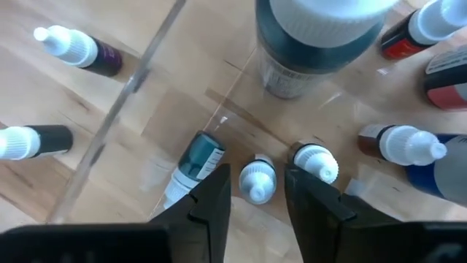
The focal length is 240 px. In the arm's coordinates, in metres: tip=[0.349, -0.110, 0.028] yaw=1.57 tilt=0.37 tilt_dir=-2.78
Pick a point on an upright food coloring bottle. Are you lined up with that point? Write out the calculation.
Upright food coloring bottle: pixel (257, 177)
Going straight down, the gripper lands at: (259, 172)
Gap right in the image ≈ 0.000 m
Gap up in the image ≈ 0.000 m
Image right, in the arm's axes = (cos(yaw), sin(yaw)) = (cos(1.57), sin(1.57)) = (0.001, 1.000)
Image up, in the arm's axes = (-sin(yaw), cos(yaw)) = (-1.000, 0.001)
Move = gap right · image right + gap up · image up = 0.000 · (0.001, 1.000) + 0.000 · (-1.000, 0.001) = (0.000, 0.000) m
Goal = tip + move = (0.349, -0.110) + (0.000, 0.000) = (0.349, -0.110) m
Length of the move = √(0.000² + 0.000²) = 0.000 m
Lined up (within 0.02 m)? 0.000 < 0.02, so yes
